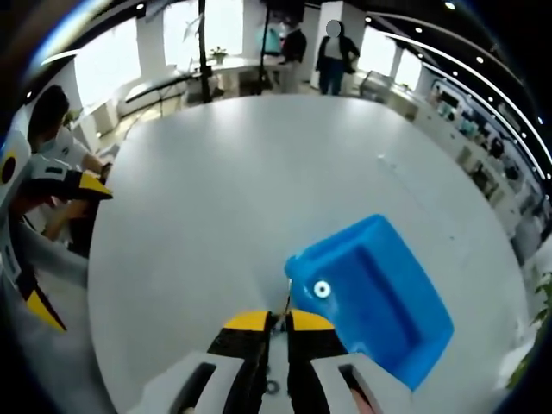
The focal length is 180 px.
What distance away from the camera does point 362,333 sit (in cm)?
15.3

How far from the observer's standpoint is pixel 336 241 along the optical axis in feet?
0.556

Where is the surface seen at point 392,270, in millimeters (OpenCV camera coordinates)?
(127, 56, 172)

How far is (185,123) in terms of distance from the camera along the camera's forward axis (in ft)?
1.278

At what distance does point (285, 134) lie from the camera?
1.185ft

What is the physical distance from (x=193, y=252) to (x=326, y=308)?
0.159 m

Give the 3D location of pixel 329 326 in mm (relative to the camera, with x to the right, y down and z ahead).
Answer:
(25, 52, 78)

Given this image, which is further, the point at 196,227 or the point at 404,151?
the point at 404,151

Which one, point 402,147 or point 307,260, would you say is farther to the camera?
point 402,147

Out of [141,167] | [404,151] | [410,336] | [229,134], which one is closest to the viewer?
[410,336]

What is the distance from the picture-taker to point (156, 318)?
0.470 ft

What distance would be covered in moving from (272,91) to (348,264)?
2.290 meters

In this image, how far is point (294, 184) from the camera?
0.893 feet

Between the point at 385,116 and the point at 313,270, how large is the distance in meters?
0.766

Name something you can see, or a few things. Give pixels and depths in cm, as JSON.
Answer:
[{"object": "single washer", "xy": [321, 289], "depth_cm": 18.0}, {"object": "container", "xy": [388, 294], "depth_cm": 17.5}, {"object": "tweezers", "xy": [286, 302], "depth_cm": 17.3}]

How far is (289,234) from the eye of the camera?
8.68 inches

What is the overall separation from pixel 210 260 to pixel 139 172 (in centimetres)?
24.6

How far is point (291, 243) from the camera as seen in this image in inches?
8.40
